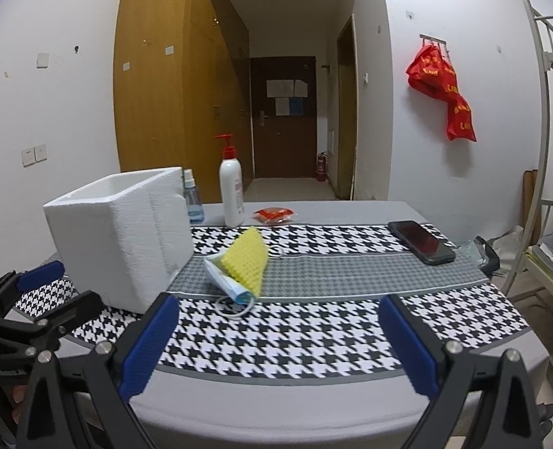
How much distance separates the camera from the spot at <357, 417> in m? Leave out the unit. 0.16
How much distance separates the camera from the spot at <191, 397> in m? Leave out the unit. 0.18
How much distance separates the camera from the spot at <107, 386> in m? Leave out the unit. 0.05
